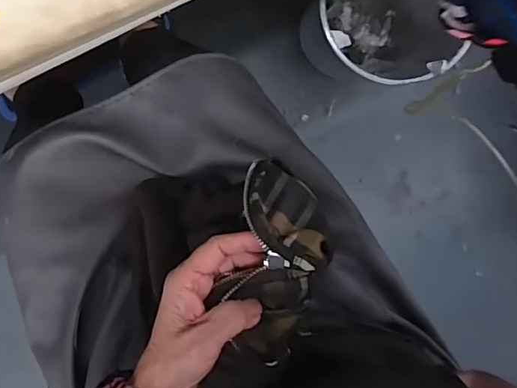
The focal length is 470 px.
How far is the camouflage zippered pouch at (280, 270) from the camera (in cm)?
33.9
